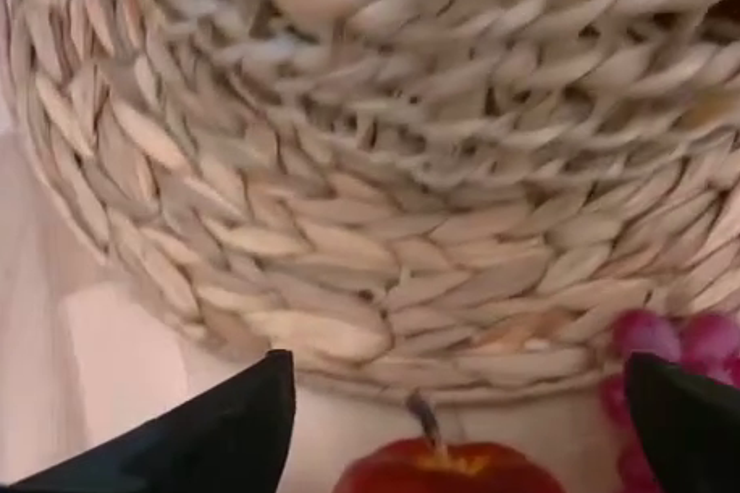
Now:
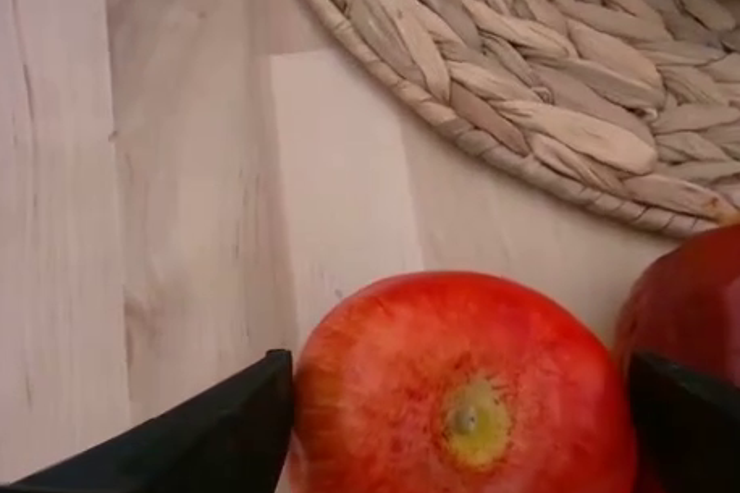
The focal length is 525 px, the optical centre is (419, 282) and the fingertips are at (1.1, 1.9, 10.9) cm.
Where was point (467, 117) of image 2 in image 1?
[217, 333]
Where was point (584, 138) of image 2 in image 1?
[312, 338]
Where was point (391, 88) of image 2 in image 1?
[155, 314]
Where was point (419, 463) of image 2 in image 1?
out of view
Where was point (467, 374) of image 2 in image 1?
out of view
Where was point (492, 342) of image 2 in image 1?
out of view
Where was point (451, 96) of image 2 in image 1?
[202, 315]
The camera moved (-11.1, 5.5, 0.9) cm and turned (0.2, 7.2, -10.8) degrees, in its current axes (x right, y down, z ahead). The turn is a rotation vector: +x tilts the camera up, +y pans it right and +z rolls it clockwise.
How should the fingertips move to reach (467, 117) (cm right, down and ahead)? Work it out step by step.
Match in image 1: (217, 333)
Lens distortion: small
Corrected for the turn = (217, 333) rotated by (-0.2, -7.2, 10.8) degrees = (131, 290)
Shift in x = 131 - 467 = -336 px
Pixels from centre = 131 - 419 = -288 px
Depth = (focal length * move right - pixels from centre * move ahead) / shift = (525 * (-11.1) - (-288) * 0.9) / (-336) = (-5827.5 - (-259.2)) / (-336) = -5568.3 / (-336) = 16.6 cm
Right of the camera = (x - centre x) * depth / focal length = (467 - 419) * 16.6 / 525 = 1.5 cm
Down from the camera = (y - centre y) * depth / focal length = (117 - 282) * 16.6 / 525 = -5.2 cm
Offset = (right, down, depth) - fingertips = (1.5, -5.2, 16.6) - (1.1, 1.9, 10.9) = (0.4, -7.1, 5.7) cm
Between the fingers? no
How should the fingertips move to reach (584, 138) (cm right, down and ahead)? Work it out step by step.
Match in image 1: (312, 338)
Lens distortion: small
Corrected for the turn = (312, 338) rotated by (-0.2, -7.2, 10.8) degrees = (232, 314)
Shift in x = 232 - 584 = -352 px
Pixels from centre = 232 - 419 = -187 px
Depth = (focal length * move right - pixels from centre * move ahead) / shift = (525 * (-11.1) - (-187) * 0.9) / (-352) = (-5827.5 - (-168.3)) / (-352) = -5659.2 / (-352) = 16.1 cm
Right of the camera = (x - centre x) * depth / focal length = (584 - 419) * 16.1 / 525 = 5.1 cm
Down from the camera = (y - centre y) * depth / focal length = (138 - 282) * 16.1 / 525 = -4.4 cm
Offset = (right, down, depth) - fingertips = (5.1, -4.4, 16.1) - (1.1, 1.9, 10.9) = (4.0, -6.3, 5.2) cm
Between the fingers? no
